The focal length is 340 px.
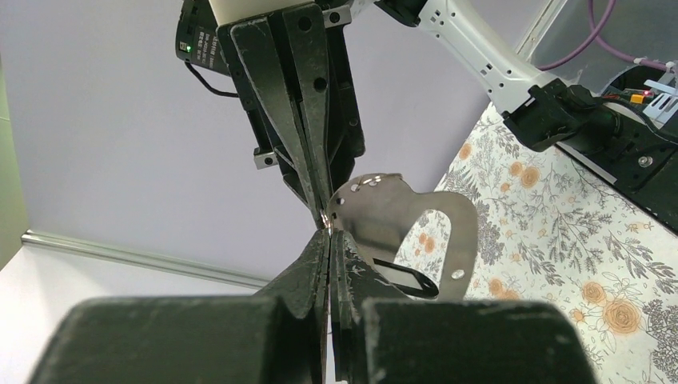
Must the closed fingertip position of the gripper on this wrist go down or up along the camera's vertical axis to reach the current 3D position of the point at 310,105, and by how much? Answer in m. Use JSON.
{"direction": "up", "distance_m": 0.068}

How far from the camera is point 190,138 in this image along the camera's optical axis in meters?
0.77

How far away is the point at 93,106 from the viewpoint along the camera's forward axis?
2.330 feet

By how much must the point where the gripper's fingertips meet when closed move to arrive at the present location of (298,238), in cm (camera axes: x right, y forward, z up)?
(-11.5, 81.1, -10.2)

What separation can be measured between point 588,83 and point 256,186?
0.70 metres

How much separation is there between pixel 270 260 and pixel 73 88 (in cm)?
61.0

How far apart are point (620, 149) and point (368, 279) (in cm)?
51.9

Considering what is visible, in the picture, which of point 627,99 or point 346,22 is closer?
point 346,22

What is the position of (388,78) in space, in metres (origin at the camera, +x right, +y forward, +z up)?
(0.104, 0.737, 0.252)

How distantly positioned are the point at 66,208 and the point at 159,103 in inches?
15.35

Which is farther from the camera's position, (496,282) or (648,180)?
(496,282)

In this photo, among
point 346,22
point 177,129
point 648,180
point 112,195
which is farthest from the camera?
point 112,195

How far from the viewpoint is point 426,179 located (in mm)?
886

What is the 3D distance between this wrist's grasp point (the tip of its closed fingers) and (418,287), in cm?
5.3

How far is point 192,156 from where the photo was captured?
0.79 metres

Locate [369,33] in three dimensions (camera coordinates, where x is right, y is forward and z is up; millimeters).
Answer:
(58, 684, 324)

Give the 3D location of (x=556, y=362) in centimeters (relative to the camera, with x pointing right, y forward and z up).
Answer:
(1.9, 3.0, -1.5)

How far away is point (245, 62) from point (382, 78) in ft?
1.95

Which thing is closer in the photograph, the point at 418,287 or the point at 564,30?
the point at 418,287

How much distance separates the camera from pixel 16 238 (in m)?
0.94

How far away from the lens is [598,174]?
0.48 metres

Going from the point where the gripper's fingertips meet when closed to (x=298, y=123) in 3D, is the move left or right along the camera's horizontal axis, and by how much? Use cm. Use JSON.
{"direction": "left", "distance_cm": 2.1}

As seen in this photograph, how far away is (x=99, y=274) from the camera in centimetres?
87.8

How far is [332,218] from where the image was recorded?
16.5cm

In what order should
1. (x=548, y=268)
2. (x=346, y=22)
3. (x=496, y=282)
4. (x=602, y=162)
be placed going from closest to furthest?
(x=346, y=22) < (x=602, y=162) < (x=548, y=268) < (x=496, y=282)

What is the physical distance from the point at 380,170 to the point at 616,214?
1.637 feet

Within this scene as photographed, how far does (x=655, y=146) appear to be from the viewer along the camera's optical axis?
41.7 cm
